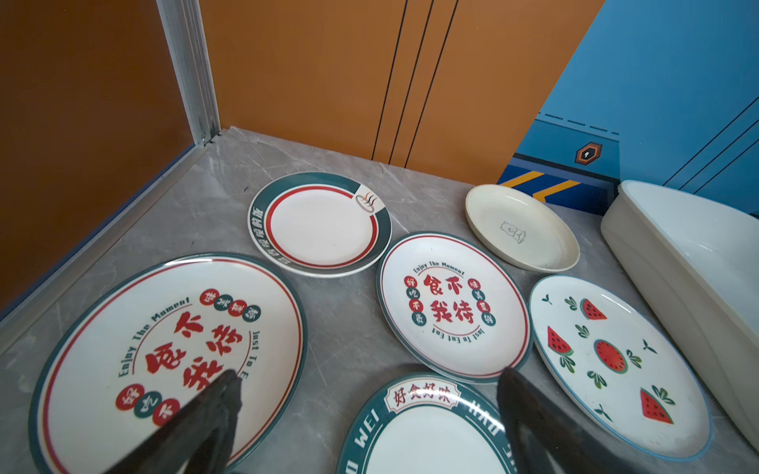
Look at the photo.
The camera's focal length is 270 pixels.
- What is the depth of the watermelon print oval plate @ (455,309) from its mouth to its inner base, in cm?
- around 1.8 centimeters
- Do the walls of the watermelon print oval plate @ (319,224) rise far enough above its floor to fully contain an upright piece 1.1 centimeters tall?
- yes
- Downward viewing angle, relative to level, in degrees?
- around 44 degrees
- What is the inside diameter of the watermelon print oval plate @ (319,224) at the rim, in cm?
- around 18.4 centimeters
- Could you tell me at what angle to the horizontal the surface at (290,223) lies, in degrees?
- around 5 degrees
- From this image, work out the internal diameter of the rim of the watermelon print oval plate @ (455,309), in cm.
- around 18.6 centimeters
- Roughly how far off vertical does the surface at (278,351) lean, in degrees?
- around 68 degrees
